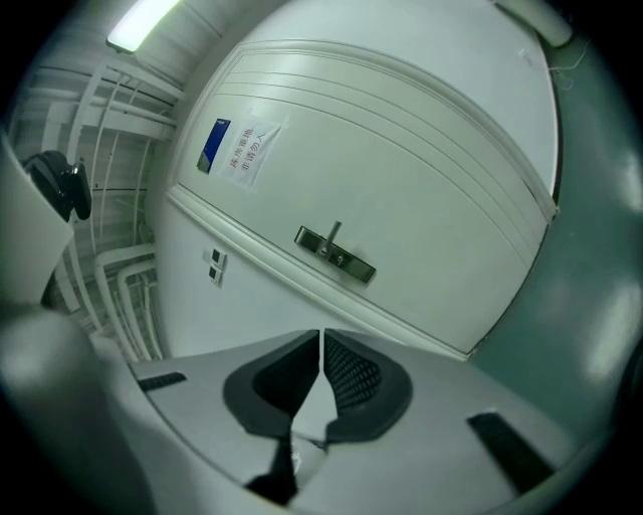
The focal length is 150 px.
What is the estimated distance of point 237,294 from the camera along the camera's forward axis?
2.329 ft

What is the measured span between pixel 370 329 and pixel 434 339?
34.0 centimetres

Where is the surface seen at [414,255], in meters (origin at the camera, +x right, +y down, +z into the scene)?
(0.341, 0.001, 0.512)

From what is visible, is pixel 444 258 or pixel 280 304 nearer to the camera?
pixel 444 258

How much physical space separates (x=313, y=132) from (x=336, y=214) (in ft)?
1.081

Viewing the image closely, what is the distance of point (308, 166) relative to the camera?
51.1cm

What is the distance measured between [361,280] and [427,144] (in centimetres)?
56.6

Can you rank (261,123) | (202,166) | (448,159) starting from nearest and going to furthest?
(448,159) → (261,123) → (202,166)

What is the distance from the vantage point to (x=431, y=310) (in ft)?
1.784

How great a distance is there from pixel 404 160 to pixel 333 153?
0.835 ft

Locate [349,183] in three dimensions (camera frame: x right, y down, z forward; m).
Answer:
(0.094, -0.254, 0.501)

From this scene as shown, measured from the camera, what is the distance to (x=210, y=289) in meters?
0.751

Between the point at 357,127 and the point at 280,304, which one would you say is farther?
the point at 280,304

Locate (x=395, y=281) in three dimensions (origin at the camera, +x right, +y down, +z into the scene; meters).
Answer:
(0.281, 0.098, 0.547)

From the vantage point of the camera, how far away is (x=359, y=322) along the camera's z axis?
0.588 m

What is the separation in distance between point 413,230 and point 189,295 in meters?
1.318

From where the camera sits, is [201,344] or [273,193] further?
[201,344]

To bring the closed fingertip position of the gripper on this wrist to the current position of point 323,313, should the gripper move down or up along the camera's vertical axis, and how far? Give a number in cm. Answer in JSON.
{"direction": "down", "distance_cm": 19.8}

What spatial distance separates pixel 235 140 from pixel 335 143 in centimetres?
45.6

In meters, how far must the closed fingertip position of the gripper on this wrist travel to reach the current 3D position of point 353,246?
0.466

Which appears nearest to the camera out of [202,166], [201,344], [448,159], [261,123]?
[448,159]

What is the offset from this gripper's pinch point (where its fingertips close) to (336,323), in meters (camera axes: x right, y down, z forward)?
(0.067, 0.246, 0.528)

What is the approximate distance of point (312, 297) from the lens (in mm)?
599

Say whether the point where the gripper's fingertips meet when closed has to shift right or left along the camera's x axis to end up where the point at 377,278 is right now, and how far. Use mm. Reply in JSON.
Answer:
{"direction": "right", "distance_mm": 217}

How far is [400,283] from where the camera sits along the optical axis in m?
0.545

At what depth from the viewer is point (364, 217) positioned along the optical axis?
1.700 feet

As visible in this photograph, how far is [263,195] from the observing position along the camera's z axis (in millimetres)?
570
